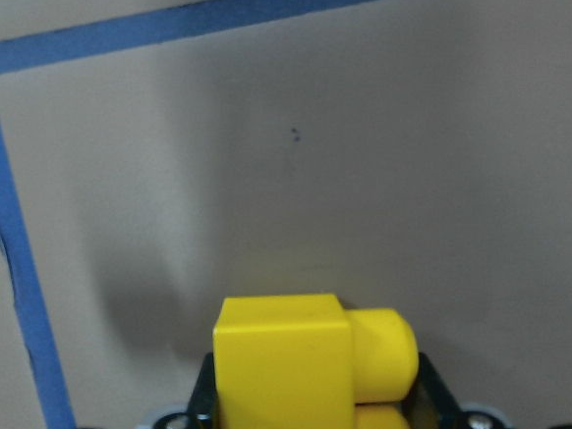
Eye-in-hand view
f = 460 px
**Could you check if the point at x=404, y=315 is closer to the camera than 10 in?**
Yes.

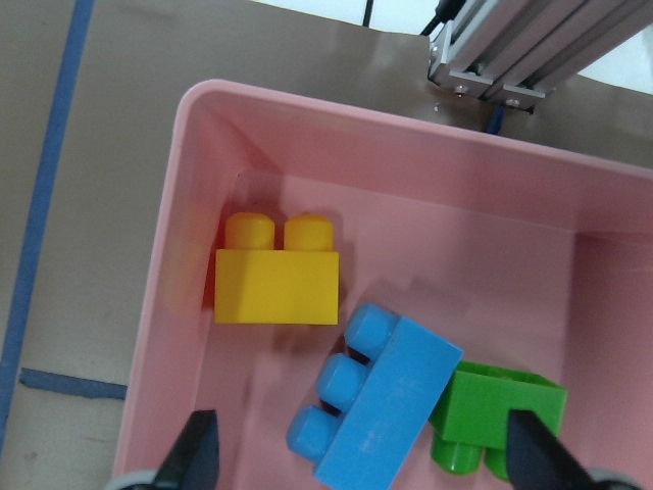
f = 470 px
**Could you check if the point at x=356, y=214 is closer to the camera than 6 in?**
No.

